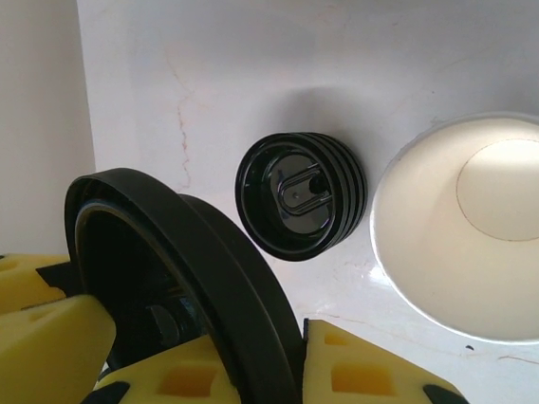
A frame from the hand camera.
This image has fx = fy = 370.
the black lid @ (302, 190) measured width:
96 mm.
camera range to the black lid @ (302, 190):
265 mm.
